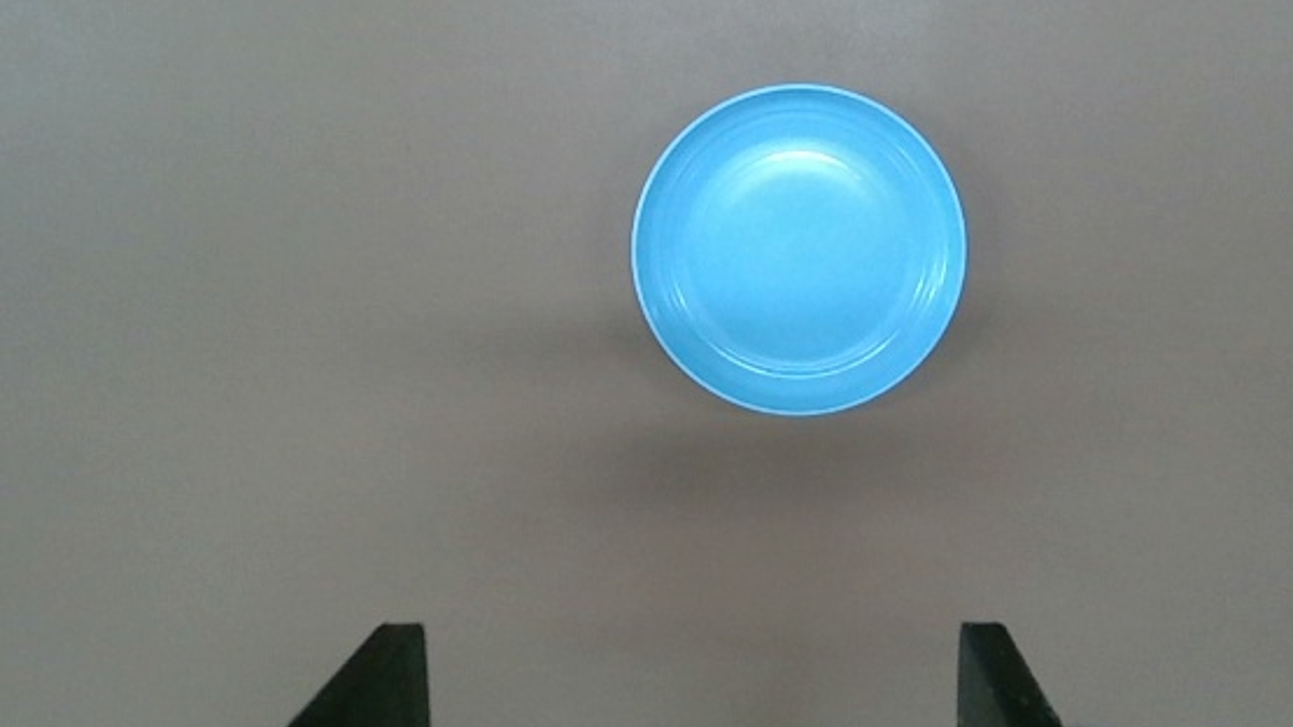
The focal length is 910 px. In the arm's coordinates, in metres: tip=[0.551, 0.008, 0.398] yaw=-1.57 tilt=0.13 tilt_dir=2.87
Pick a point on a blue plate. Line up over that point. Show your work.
Blue plate: at (800, 252)
Where the gripper would land: (758, 265)
Error right in the picture ≈ 0.025 m
Error up in the picture ≈ 0.007 m
Picture right, in the arm's axes = (cos(yaw), sin(yaw)) = (cos(-1.57), sin(-1.57)) = (0.001, -1.000)
Picture up, in the arm's axes = (-sin(yaw), cos(yaw)) = (1.000, 0.001)
Move = error right × picture right + error up × picture up = 0.025 × (0.001, -1.000) + 0.007 × (1.000, 0.001) = (0.007, -0.025) m
Goal = tip + move = (0.551, 0.008) + (0.007, -0.025) = (0.558, -0.017) m
Length of the move = √(0.007² + (-0.025)²) = 0.026 m
Lined up already (within 0.02 m)? 0.026 ≥ 0.02, so no
